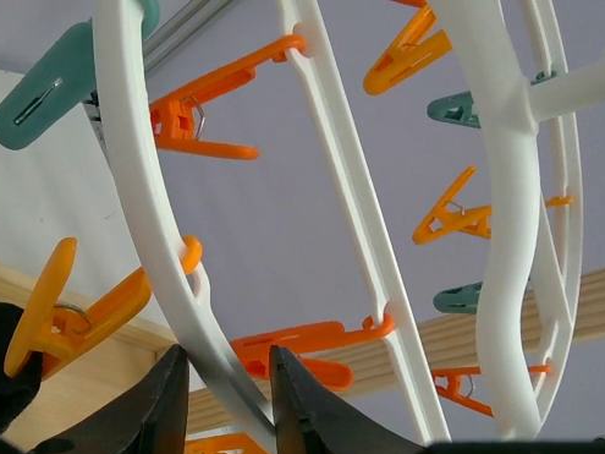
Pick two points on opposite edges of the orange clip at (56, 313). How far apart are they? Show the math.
Physical span ≈ 2.5 cm
Edge pixels: (28, 299), (106, 338)
Apparent span = √((106 − 28)² + (338 − 299)²) = 87 px
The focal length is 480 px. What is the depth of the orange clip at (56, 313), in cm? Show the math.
Depth = focal length × physical span ÷ apparent span = 480 × 2.5 ÷ 87 = 13.8 cm
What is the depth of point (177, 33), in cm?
69.2
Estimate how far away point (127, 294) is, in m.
0.138
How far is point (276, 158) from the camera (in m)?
0.679
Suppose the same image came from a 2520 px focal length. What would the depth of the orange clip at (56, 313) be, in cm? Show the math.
Depth = focal length × physical span ÷ apparent span = 2520 × 2.5 ÷ 87 = 72.4 cm
